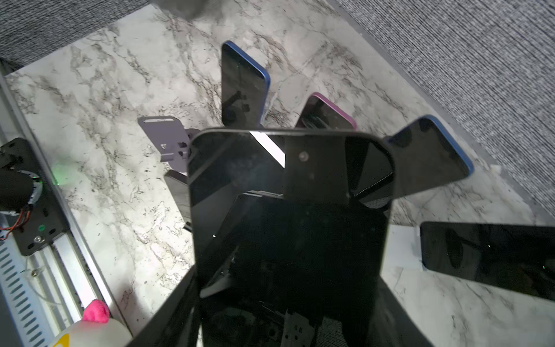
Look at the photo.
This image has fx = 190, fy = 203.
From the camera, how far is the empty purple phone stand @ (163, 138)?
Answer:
30.2 cm
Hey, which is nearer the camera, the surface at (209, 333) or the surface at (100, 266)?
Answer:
The surface at (209, 333)
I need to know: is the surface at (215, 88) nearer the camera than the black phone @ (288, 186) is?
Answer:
No
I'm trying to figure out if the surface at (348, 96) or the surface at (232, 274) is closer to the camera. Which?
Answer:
The surface at (232, 274)
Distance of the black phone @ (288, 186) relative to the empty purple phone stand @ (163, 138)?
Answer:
29.5 cm
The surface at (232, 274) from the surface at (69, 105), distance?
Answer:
53.0 cm
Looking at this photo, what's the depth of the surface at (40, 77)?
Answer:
40.8 cm
